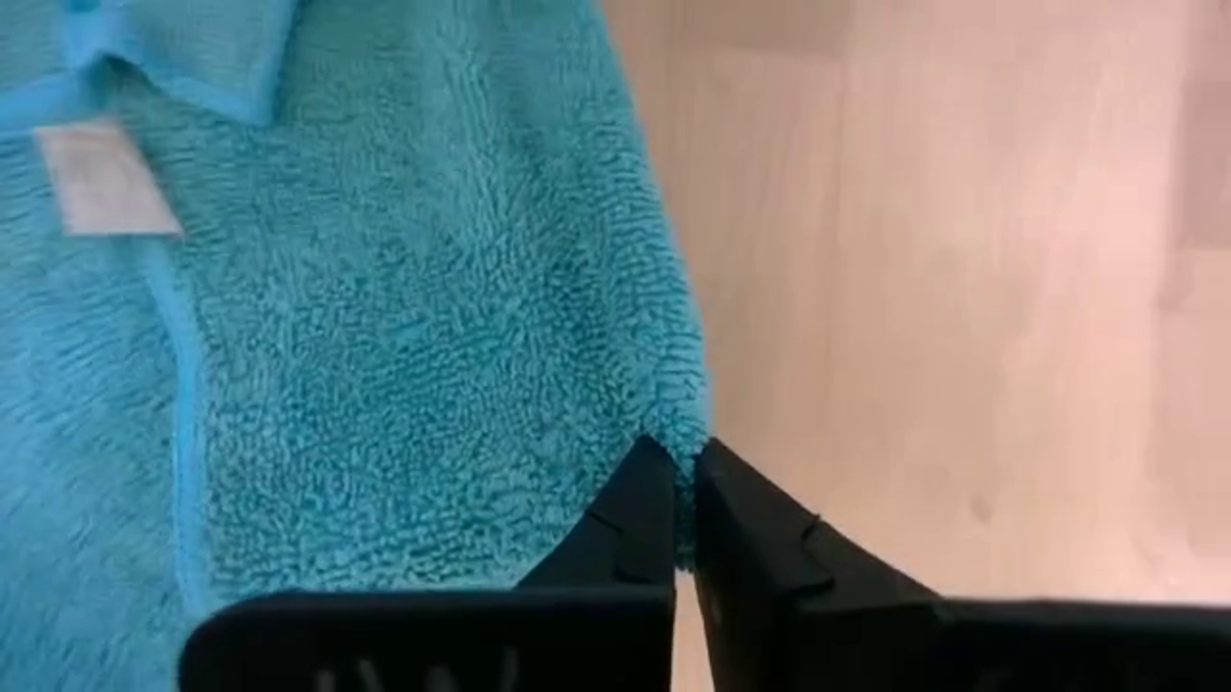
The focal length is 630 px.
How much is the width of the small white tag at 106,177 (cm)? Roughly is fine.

2

